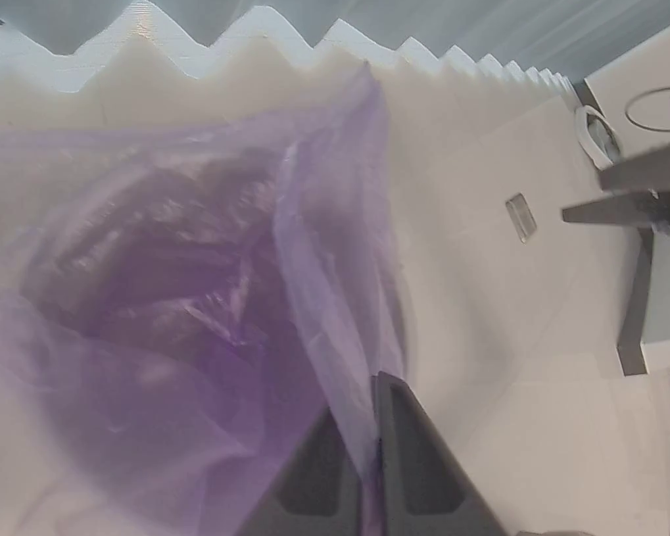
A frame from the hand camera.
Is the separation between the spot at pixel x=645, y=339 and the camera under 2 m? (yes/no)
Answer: yes
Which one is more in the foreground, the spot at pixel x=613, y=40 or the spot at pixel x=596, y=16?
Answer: the spot at pixel x=596, y=16
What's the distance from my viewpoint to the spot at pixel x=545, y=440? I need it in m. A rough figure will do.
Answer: 0.69 m
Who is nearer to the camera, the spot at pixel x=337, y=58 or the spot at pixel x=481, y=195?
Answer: the spot at pixel x=337, y=58
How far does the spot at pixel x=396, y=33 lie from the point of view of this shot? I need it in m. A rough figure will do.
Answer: 0.63 m
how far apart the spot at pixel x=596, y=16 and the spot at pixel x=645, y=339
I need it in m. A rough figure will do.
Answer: 1.13 m
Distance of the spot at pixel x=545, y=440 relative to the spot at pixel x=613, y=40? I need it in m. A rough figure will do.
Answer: 1.53 m
